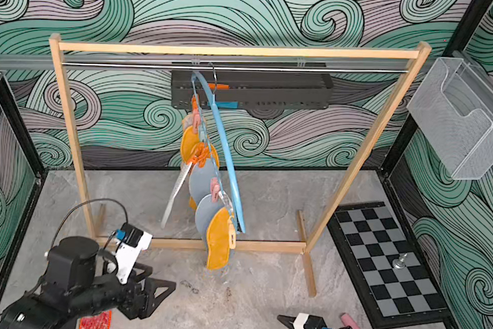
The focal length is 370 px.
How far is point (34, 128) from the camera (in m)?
1.160
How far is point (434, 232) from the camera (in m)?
1.045
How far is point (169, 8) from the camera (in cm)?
88.8
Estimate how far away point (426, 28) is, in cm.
91.8
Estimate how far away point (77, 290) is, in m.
0.550
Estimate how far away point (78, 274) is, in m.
0.522
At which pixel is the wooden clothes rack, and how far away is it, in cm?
(305, 244), 99.1 cm
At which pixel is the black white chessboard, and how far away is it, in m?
(390, 282), 0.925 m
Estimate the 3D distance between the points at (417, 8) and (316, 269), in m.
0.687
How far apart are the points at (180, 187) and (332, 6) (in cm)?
56.9
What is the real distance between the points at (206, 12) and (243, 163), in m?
0.516
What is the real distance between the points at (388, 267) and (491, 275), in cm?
21.0
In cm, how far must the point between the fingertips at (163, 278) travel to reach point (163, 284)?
5.5
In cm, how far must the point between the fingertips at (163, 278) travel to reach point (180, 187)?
22.0
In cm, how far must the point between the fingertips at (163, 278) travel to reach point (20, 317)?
26.7
